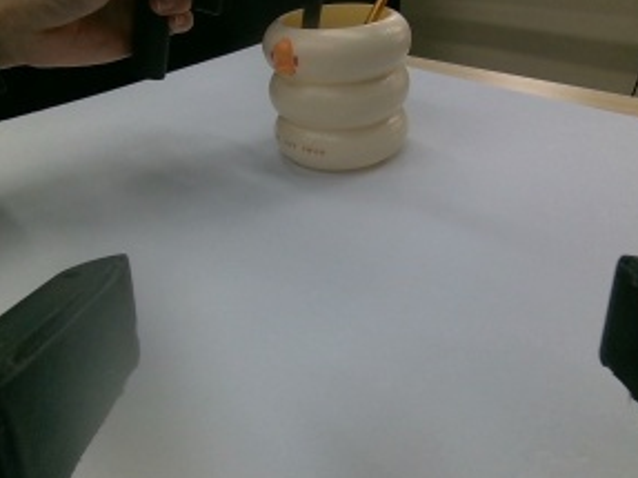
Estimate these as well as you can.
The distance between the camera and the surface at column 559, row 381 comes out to 19.6cm.
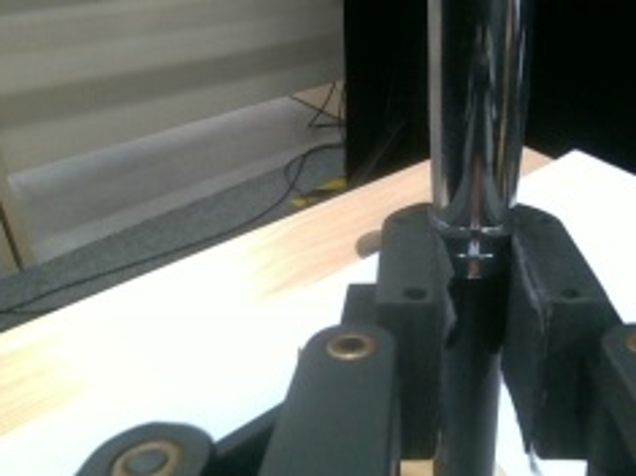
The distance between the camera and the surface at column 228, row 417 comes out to 31.2cm.
